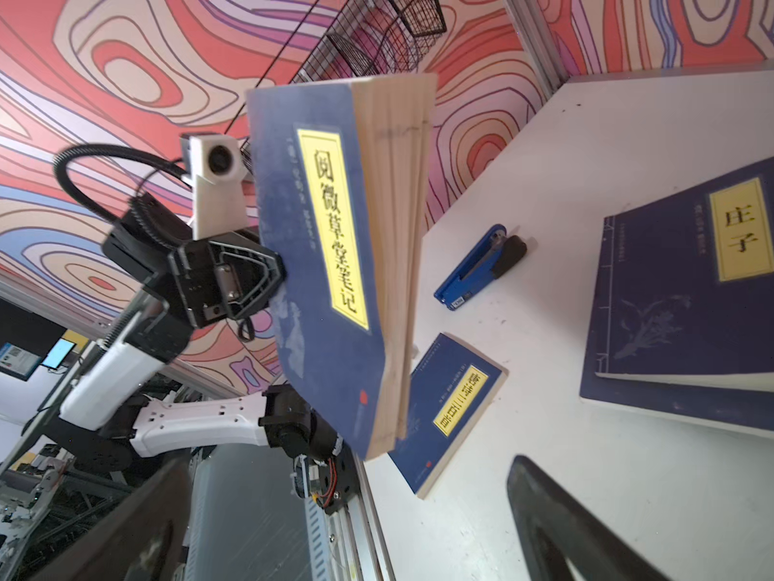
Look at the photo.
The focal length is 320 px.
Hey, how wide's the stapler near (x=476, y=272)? about 5.7 cm
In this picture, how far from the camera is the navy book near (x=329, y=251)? about 17.5 cm
